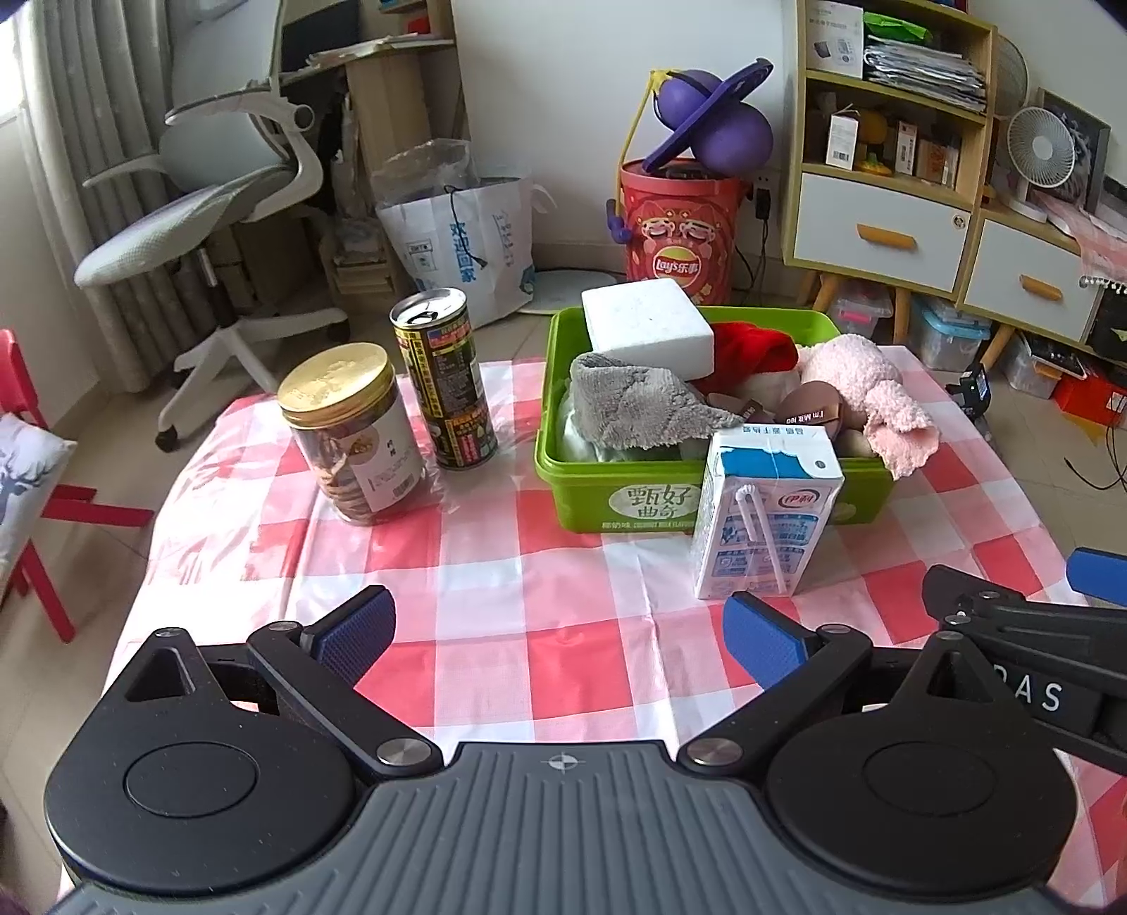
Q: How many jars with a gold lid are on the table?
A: Just one
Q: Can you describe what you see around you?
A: I see a table with a checked cloth, holding a gold-lidded jar, a tall can, a drink carton and a bin filled with soft items. Behind it are an office chair, a white bag, a bucket with purple objects on top, and a wooden shelf unit with drawers. My gripper's black jaws with blue pads are in the foreground.
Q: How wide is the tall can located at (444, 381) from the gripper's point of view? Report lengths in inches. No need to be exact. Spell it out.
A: two inches
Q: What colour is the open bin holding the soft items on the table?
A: Green
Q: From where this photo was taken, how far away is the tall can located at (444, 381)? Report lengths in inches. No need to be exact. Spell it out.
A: fourteen inches
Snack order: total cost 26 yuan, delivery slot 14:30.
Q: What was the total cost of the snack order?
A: The snack order cost 26 yuan in total.
